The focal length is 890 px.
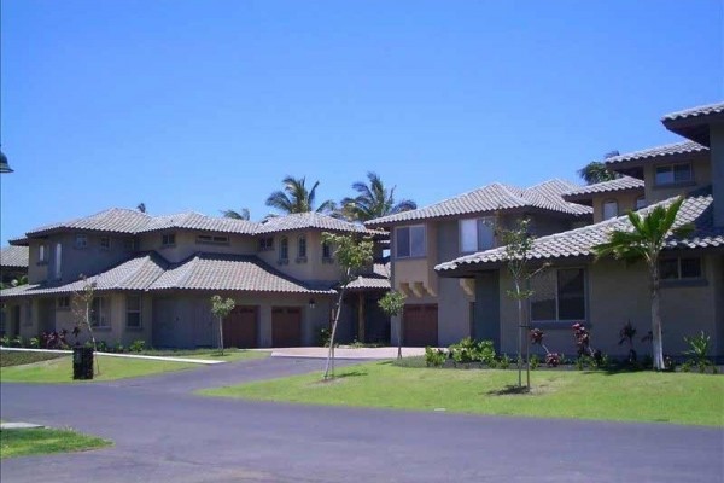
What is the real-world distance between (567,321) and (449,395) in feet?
19.3

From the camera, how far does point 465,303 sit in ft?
136

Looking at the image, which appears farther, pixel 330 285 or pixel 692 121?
pixel 330 285

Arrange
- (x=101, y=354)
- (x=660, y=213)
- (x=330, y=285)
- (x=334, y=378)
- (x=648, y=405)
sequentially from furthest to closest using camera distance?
(x=330, y=285), (x=101, y=354), (x=334, y=378), (x=660, y=213), (x=648, y=405)

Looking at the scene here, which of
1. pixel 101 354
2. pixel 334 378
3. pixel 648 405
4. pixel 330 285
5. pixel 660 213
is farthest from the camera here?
pixel 330 285

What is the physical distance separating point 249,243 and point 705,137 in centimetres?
3105

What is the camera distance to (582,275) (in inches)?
1011

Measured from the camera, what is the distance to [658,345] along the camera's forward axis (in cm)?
2205

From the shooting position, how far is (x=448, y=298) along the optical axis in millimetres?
42219

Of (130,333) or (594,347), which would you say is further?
(130,333)

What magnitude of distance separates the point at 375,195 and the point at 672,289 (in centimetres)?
3895

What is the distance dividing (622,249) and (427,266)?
20.2 metres

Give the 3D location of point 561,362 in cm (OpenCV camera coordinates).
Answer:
(548, 333, 2447)

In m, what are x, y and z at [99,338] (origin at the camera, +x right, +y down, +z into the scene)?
(-13.57, 5.02, 46.09)

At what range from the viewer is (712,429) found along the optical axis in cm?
1495

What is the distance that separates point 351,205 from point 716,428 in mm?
47508

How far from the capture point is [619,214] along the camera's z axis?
35.7 metres

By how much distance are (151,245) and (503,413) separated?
117ft

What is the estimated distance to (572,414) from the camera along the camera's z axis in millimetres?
17781

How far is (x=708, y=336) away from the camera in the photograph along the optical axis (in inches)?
923

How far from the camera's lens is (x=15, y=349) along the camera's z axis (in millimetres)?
46750

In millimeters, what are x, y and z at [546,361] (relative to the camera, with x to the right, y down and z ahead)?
(5136, 3351, 24875)

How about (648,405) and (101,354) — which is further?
(101,354)
